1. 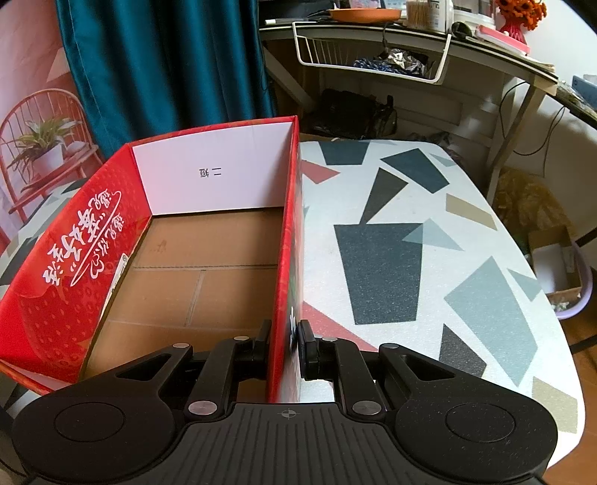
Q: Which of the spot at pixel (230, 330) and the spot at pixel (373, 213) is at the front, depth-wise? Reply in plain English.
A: Between the spot at pixel (230, 330) and the spot at pixel (373, 213), the one that comes first in depth is the spot at pixel (230, 330).
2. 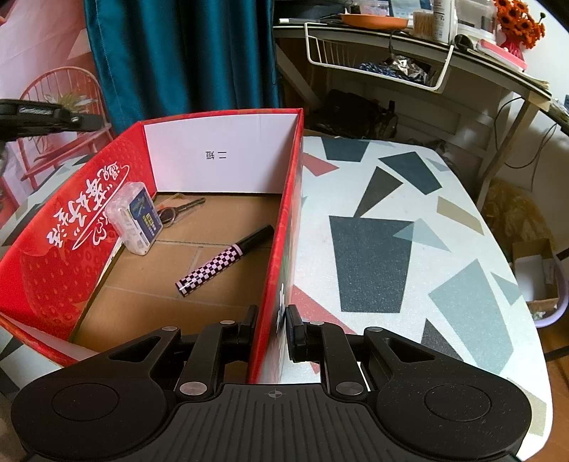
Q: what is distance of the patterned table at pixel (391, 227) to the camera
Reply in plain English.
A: In this image, the depth of the patterned table at pixel (391, 227) is roughly 31.7 centimeters.
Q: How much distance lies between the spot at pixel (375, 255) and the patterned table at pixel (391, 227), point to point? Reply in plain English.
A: In the real scene, the spot at pixel (375, 255) and the patterned table at pixel (391, 227) are separated by 5.8 centimeters, point to point.
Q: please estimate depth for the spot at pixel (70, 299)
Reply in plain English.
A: The depth of the spot at pixel (70, 299) is 20.9 centimeters.
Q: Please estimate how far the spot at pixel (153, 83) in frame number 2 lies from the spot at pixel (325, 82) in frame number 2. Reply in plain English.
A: Measured in 3D, the distance from the spot at pixel (153, 83) in frame number 2 to the spot at pixel (325, 82) in frame number 2 is 78.0 centimeters.
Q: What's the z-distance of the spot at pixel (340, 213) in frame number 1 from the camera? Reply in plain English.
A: From the lens, the spot at pixel (340, 213) in frame number 1 is about 35.6 centimeters away.
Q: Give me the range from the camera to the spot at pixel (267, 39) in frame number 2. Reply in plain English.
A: The spot at pixel (267, 39) in frame number 2 appears at a camera distance of 51.0 centimeters.
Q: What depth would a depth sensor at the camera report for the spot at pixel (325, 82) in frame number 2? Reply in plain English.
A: From the lens, the spot at pixel (325, 82) in frame number 2 is about 95.5 centimeters away.
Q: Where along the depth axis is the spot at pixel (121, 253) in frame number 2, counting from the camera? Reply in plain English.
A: Along the camera's viewing axis, the spot at pixel (121, 253) in frame number 2 is 29.5 centimeters out.
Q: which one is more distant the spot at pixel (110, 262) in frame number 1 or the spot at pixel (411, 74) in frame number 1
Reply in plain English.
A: Between the spot at pixel (110, 262) in frame number 1 and the spot at pixel (411, 74) in frame number 1, the greater distance from the camera belongs to the spot at pixel (411, 74) in frame number 1.
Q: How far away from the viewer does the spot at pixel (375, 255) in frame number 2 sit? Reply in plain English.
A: The spot at pixel (375, 255) in frame number 2 is at a depth of 28.7 centimeters.
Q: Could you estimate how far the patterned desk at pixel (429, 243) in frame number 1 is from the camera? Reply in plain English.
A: The camera sees the patterned desk at pixel (429, 243) in frame number 1 at a depth of 30.7 centimeters.
